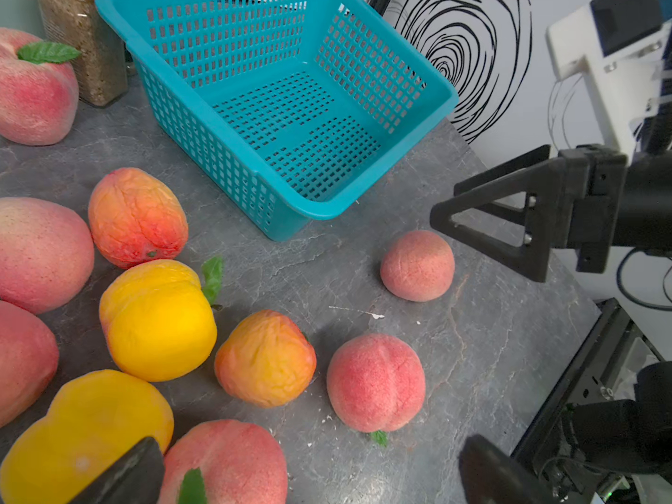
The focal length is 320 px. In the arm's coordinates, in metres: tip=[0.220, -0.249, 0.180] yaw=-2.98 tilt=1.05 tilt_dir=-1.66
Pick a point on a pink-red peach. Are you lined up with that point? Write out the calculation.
Pink-red peach: at (222, 478)
Spot straight below the gripper: (237, 457)
Offset right in the image ≈ -0.008 m
Offset up in the image ≈ -0.010 m
Image right, in the arm's axes = (cos(yaw), sin(yaw)) = (cos(-2.98), sin(-2.98)) = (-0.987, -0.161)
Image up, in the arm's axes = (-sin(yaw), cos(yaw)) = (0.161, -0.987)
Move = offset right × image right + offset up × image up = -0.008 × (-0.987, -0.161) + (-0.010) × (0.161, -0.987) = (0.006, 0.011) m
New position = tip + move = (0.220, -0.249) + (0.006, 0.011) = (0.226, -0.238) m
Length of the move = √(0.006² + 0.011²) = 0.013 m
Lined up (within 0.02 m)? 0.013 < 0.02, so yes
